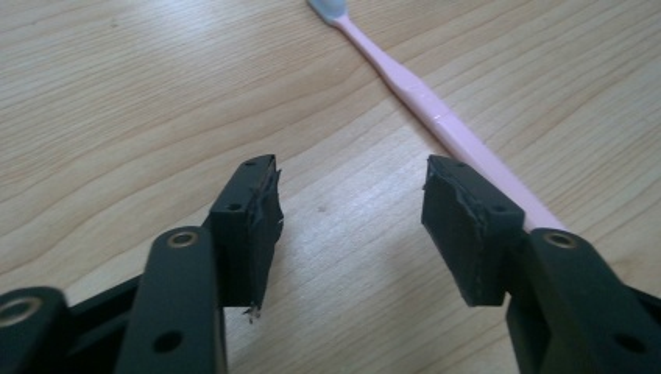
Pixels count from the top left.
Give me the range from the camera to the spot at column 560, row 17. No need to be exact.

0.18 m

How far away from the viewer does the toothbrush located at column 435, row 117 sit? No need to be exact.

0.14 m

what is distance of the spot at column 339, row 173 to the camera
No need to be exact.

0.13 m

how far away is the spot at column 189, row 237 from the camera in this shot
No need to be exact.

0.07 m

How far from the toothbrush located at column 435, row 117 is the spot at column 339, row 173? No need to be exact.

0.05 m

